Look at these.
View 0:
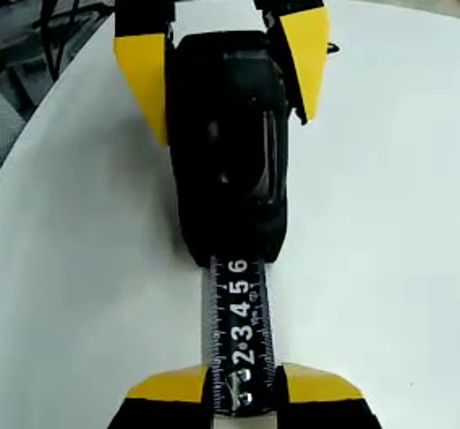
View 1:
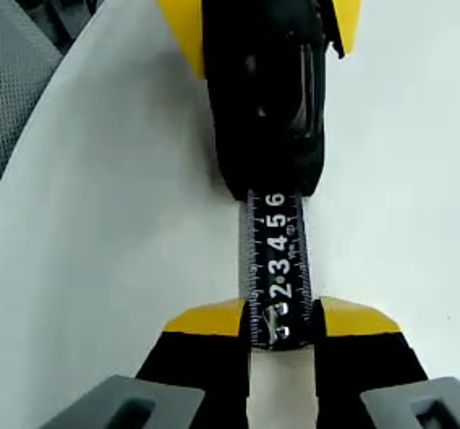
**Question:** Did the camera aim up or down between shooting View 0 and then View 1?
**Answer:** Down

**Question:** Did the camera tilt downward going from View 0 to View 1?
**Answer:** Yes

